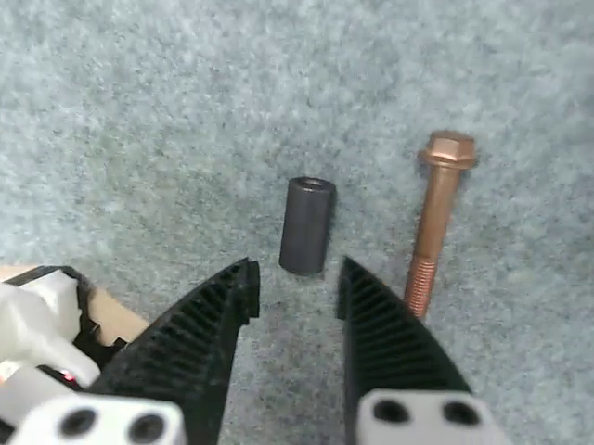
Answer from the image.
(1) Let's figure out how wide the sleeve at [306, 225] is. (Unit: meters) Just the number.
Solution: 0.018
(2) What's the z-distance of the sleeve at [306, 225] from the camera? (Unit: meters) Just the number.
Solution: 0.155
(3) Give the true size of the sleeve at [306, 225] along its longest axis. (Unit: meters) Just the number.
Solution: 0.038
